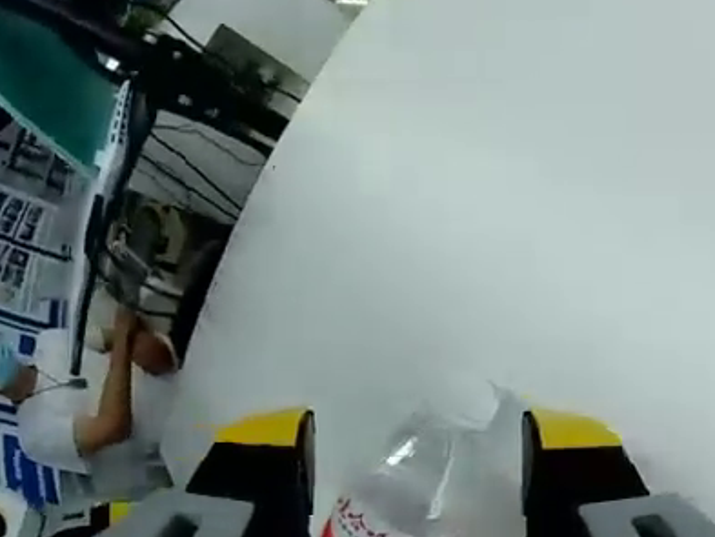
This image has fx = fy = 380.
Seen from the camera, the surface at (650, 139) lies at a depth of 14 cm.
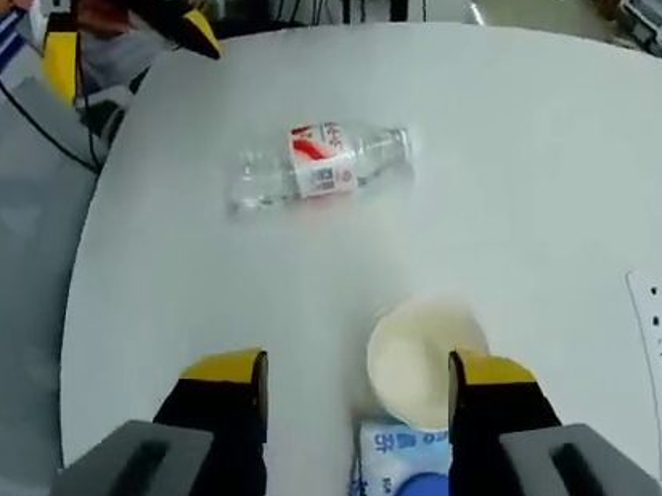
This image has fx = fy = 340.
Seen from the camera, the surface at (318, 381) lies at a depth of 24 cm.
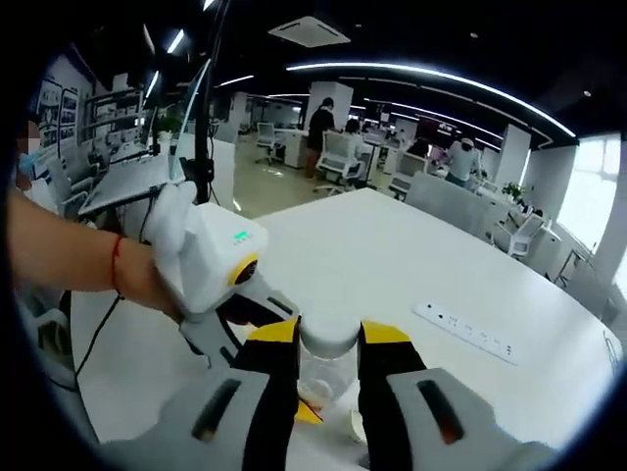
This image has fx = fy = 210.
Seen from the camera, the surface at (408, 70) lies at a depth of 312 cm.
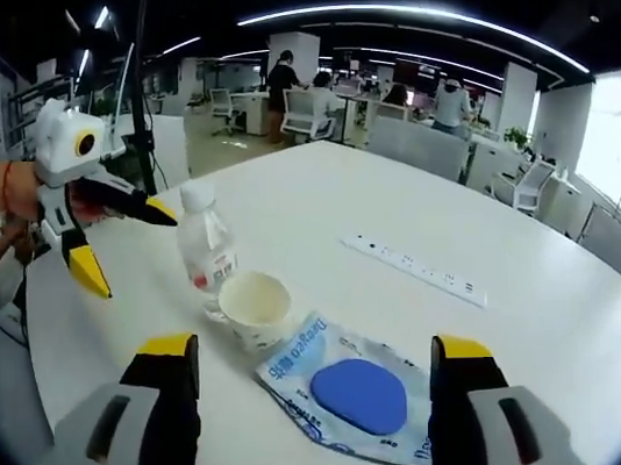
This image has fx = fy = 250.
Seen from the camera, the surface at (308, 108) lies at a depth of 259 cm.
